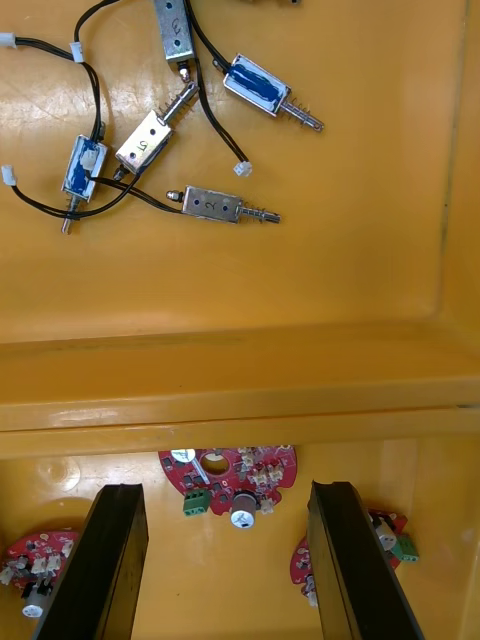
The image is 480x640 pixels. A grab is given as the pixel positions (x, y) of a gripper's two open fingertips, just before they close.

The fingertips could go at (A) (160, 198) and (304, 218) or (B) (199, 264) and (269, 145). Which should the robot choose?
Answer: A

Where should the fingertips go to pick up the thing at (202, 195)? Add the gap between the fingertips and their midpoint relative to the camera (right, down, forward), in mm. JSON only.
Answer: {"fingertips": [[168, 178], [265, 245]], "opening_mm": 64, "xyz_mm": [-7, -53, 215]}

